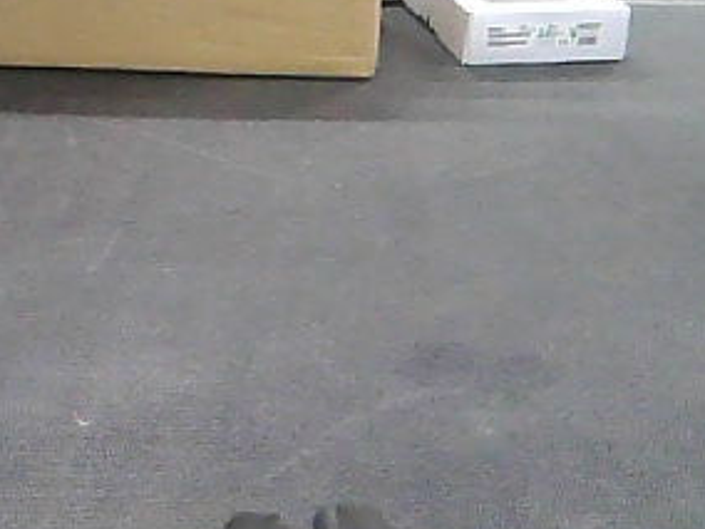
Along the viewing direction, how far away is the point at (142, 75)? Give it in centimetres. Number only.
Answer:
98.1
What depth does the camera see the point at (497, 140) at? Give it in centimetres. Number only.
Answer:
84.2
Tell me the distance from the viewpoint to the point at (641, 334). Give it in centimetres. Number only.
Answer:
56.6
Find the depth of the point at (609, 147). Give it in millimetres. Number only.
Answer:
836
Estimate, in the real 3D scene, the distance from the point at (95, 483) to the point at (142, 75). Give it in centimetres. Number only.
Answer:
59.4
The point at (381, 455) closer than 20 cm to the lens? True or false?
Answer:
false
